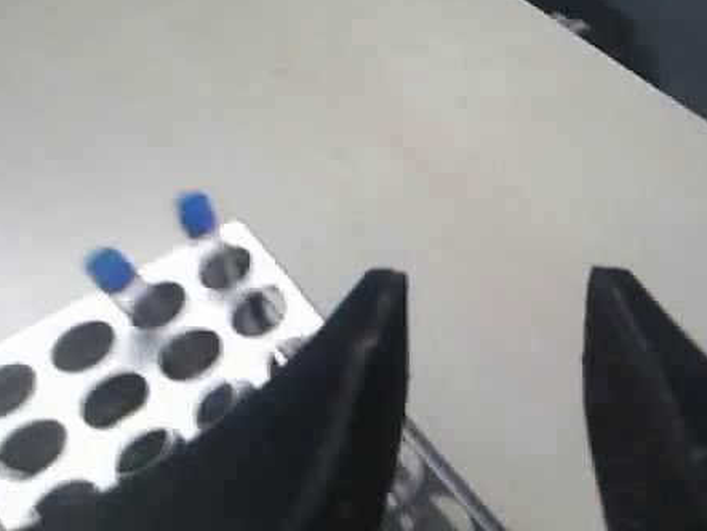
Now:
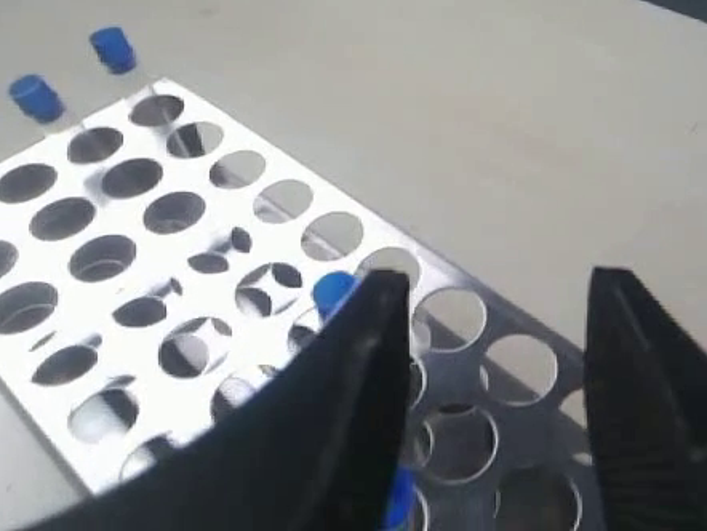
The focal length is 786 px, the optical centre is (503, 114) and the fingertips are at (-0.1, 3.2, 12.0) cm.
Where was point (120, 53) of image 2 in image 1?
[201, 220]
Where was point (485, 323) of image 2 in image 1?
out of view
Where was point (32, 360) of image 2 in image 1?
out of view
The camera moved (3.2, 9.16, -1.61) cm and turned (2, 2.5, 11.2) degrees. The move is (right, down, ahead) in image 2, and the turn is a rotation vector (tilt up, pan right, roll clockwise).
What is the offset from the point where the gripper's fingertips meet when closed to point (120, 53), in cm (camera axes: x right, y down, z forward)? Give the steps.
Same point in image 1: (201, 220)
Lens distortion: small
Corrected for the turn = (201, 220) rotated by (-2, -2.5, -11.2) degrees = (189, 312)
Disparity in y = 312 - 53 = 259 px
Pixels from centre = 312 - 114 = 198 px
Depth = (focal length * move down - pixels from centre * move ahead) / disparity = (786 * 9.16 - 198 * (-1.61)) / 259 = (7199.76 - (-318.78)) / 259 = 7518.54 / 259 = 29.0 cm
Right of the camera = (x - centre x) * depth / focal length = (120 - 503) * 29.0 / 786 = -14.1 cm
Down from the camera = (y - centre y) * depth / focal length = (53 - 114) * 29.0 / 786 = -2.3 cm
Offset = (right, down, depth) - fingertips = (-14.1, -2.3, 29.0) - (-0.1, 3.2, 12.0) = (-14.0, -5.5, 17.0) cm
If I closed now, would that point be between the fingertips? no
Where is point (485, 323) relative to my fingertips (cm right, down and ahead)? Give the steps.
Same point in image 1: out of view, so can't triangulate
Depth: about 23.1 cm
Right of the camera = (x - centre x) * depth / focal length = (485 - 503) * 23.1 / 786 = -0.5 cm
Down from the camera = (y - centre y) * depth / focal length = (323 - 114) * 23.1 / 786 = 6.1 cm
Offset = (right, down, depth) - fingertips = (-0.5, 6.1, 23.1) - (-0.1, 3.2, 12.0) = (-0.4, 2.9, 11.1) cm
If I closed now, would that point be between the fingertips? no
